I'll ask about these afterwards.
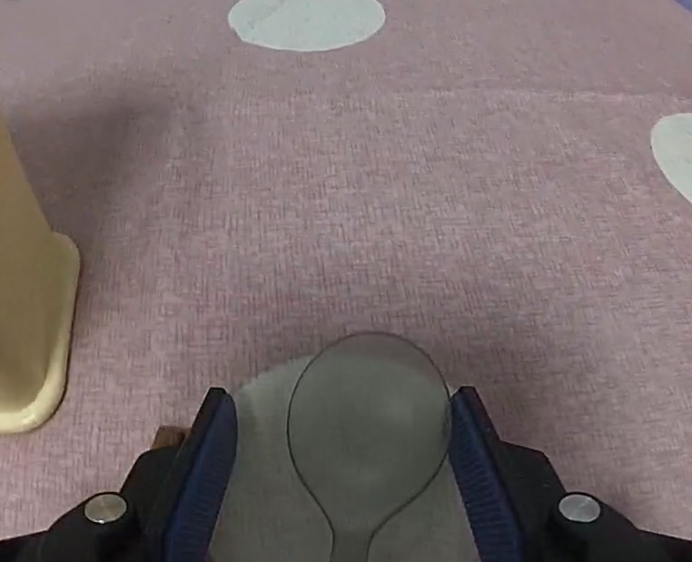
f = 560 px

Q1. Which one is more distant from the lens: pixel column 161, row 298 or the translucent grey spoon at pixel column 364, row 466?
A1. pixel column 161, row 298

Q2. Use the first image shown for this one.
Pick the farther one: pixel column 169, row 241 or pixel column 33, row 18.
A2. pixel column 33, row 18

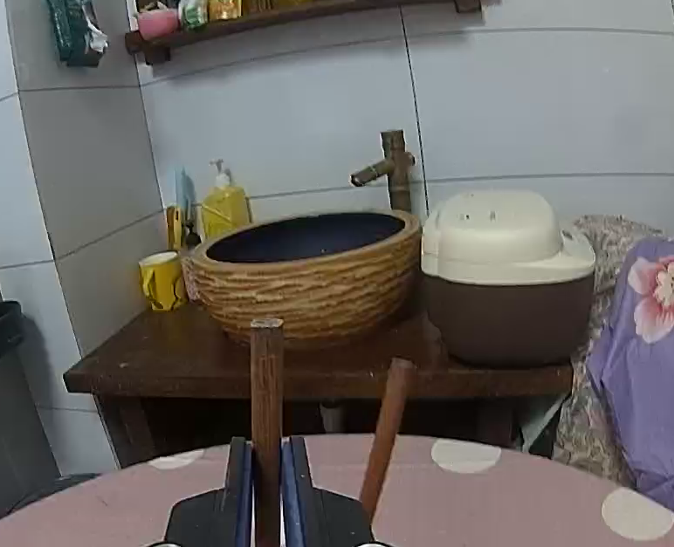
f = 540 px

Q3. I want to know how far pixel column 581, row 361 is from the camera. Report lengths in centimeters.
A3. 66.0

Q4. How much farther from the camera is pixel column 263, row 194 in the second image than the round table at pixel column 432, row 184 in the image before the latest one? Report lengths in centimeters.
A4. 96.9

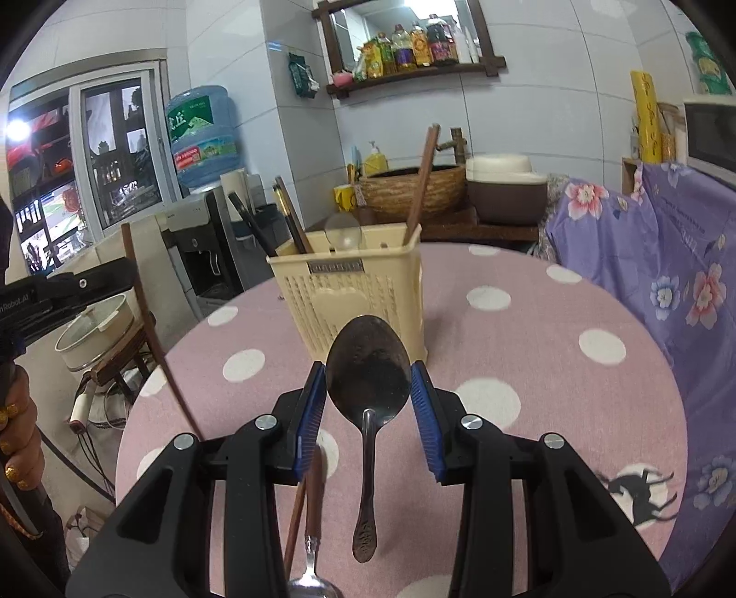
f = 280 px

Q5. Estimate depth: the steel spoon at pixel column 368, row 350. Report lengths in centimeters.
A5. 11.4

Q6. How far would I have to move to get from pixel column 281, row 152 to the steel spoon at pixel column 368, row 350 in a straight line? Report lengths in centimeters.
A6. 100.1

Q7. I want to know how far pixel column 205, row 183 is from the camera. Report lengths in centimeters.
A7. 86.0

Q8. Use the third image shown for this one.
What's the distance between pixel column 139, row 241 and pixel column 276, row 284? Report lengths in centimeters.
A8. 74.5

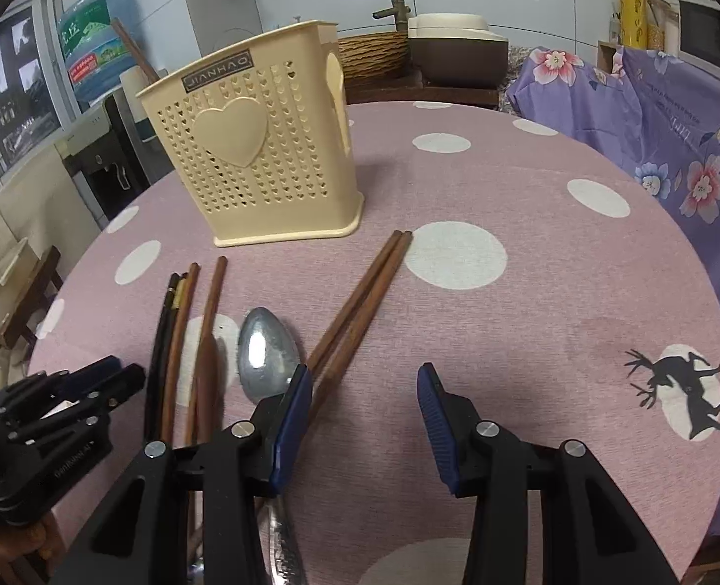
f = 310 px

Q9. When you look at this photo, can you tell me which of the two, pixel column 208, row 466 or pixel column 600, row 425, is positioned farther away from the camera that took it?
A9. pixel column 600, row 425

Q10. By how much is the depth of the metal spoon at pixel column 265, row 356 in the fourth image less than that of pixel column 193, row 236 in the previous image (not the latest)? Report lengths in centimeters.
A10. 73.1

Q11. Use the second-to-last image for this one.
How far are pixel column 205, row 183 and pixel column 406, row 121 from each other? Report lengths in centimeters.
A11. 84.8

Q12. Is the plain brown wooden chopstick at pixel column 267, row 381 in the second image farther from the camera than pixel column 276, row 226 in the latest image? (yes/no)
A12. no

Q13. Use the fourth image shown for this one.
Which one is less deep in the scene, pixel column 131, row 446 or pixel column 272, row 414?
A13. pixel column 272, row 414

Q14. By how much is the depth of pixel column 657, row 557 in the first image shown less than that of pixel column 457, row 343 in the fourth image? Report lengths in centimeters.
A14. 8.2

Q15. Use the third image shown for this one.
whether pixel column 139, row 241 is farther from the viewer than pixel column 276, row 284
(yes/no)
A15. yes

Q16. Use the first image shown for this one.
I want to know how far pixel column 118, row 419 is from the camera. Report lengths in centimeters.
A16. 12.7

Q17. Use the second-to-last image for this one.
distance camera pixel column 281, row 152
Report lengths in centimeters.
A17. 89.5

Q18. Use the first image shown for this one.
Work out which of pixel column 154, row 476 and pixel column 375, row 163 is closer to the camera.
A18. pixel column 154, row 476

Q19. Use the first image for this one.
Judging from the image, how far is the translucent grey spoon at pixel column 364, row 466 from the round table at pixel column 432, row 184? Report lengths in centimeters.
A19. 9.0

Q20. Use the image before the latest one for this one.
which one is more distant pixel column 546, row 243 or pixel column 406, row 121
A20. pixel column 406, row 121

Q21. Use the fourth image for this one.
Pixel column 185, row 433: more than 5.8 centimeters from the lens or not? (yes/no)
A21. yes

